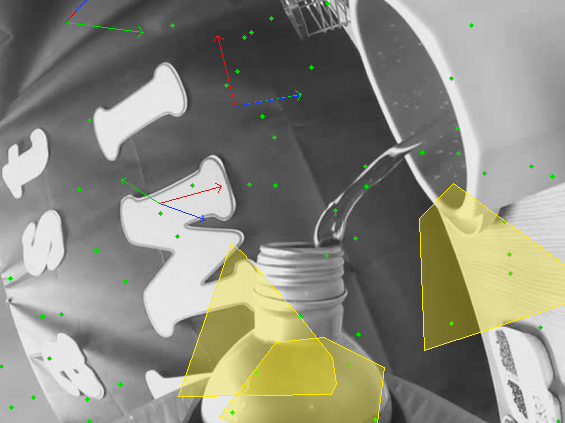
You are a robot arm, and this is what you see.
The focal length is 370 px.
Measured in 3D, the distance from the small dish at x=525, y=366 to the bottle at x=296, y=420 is 28.8 centimeters.
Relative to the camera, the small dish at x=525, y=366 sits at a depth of 25.2 centimeters.
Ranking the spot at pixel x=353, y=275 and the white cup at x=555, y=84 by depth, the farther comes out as the spot at pixel x=353, y=275.
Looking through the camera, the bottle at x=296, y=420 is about 8.5 centimeters away.
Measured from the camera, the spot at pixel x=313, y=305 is 10.0 centimeters away.
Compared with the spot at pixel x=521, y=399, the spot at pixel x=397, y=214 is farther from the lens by 32.0 centimeters.
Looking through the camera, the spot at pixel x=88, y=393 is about 82.0 centimeters away.
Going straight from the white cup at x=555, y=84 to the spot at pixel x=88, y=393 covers 116.0 centimeters.
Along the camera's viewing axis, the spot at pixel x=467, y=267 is 40.0 centimeters out.
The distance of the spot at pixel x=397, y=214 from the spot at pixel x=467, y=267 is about 20.6 centimeters.
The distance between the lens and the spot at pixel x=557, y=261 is 19.6 centimeters.
